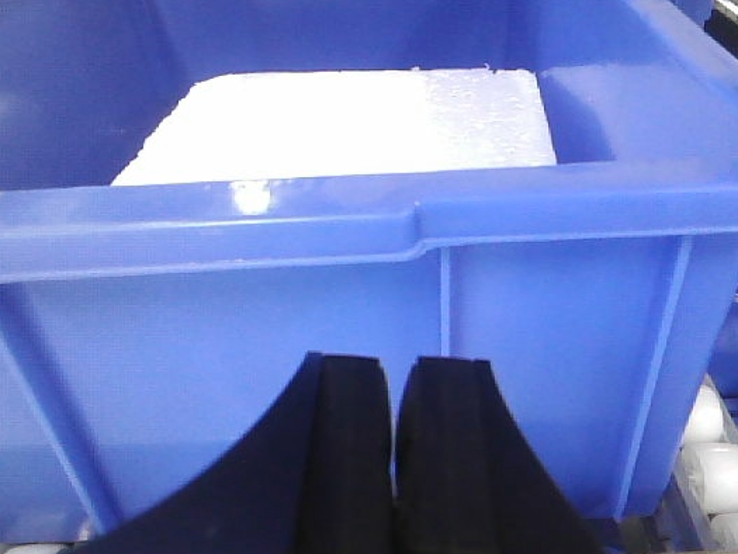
[request] Who is nearer to the camera, the white foam block at x=352, y=120 or the blue crate at x=366, y=326?
[reply] blue crate
[request] Who is nearer to the camera, pixel x=371, y=523 or pixel x=523, y=280?
[reply] pixel x=371, y=523
[request] Who is nearer to the camera, pixel x=218, y=6 or pixel x=16, y=343?
[reply] pixel x=16, y=343
[request] Who is nearer to the camera, pixel x=378, y=466 or pixel x=494, y=218?
[reply] pixel x=378, y=466
[request] In this picture, how far from the camera is pixel x=547, y=210 in cm? A rough figure will do.
[reply] 17
[request] how far away is pixel x=547, y=210 from the white foam block at x=352, y=120
(Unit: cm) A rough figure will do.
[reply] 28
